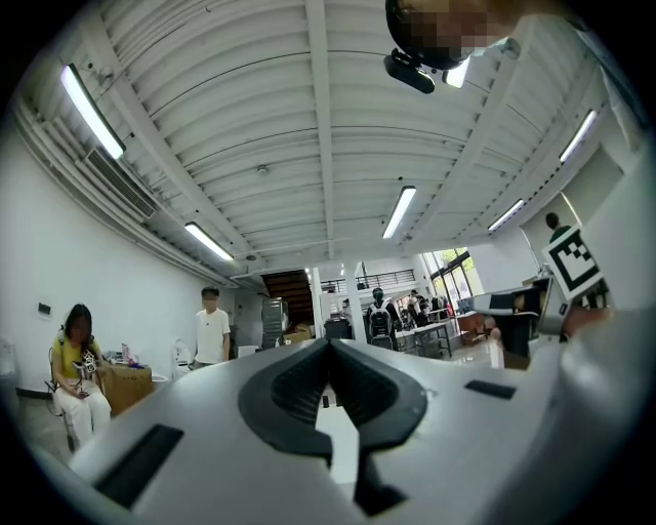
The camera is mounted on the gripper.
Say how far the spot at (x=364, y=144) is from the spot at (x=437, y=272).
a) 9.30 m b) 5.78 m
b)

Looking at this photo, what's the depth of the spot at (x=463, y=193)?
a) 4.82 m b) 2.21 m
b)

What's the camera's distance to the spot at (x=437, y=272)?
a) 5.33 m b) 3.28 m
a)

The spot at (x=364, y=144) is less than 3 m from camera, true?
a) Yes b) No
a)

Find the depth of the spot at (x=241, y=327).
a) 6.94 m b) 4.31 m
b)

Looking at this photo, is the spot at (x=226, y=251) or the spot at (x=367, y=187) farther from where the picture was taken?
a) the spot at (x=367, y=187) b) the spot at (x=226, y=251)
b)

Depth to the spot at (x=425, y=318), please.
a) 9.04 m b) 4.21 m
b)

